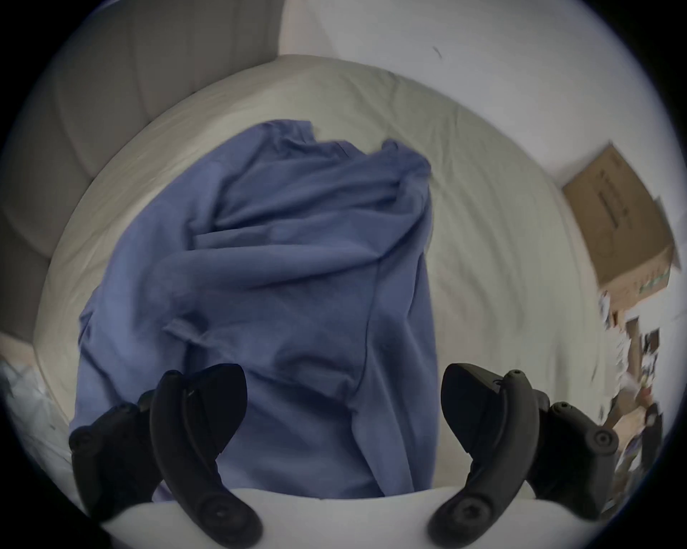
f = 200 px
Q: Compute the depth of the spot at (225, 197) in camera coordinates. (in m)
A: It's roughly 0.156 metres from the lens.
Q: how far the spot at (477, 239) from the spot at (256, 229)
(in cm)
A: ~22.6 centimetres
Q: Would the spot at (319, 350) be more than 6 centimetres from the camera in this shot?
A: yep
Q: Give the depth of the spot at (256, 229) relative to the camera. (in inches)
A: Estimated at 5.9 inches.
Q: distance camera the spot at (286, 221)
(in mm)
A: That's 158 millimetres.
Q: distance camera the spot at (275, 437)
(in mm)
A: About 98 millimetres.
